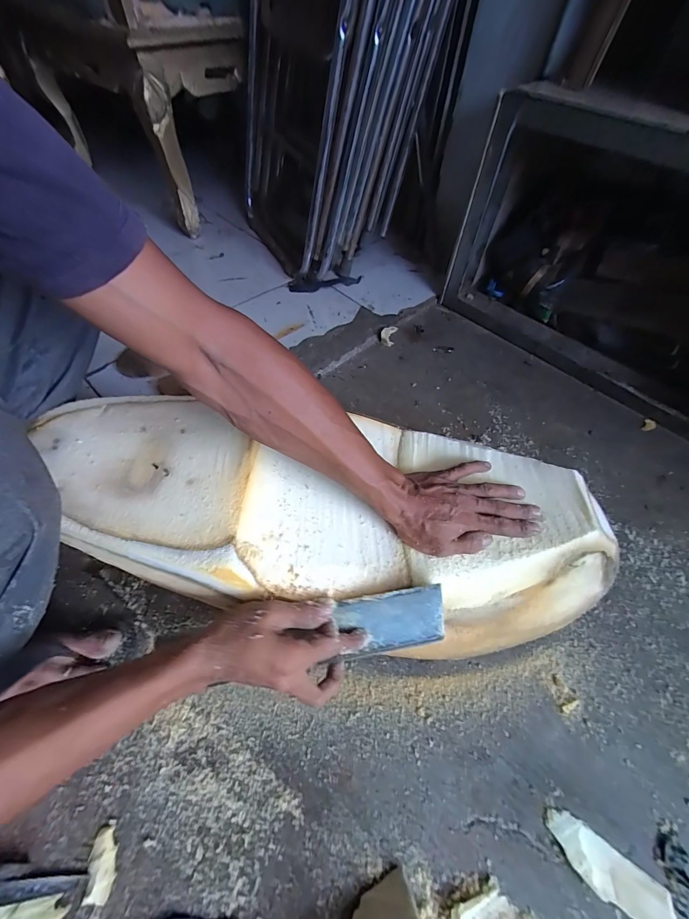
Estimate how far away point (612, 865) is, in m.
0.358
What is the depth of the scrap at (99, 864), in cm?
35.0
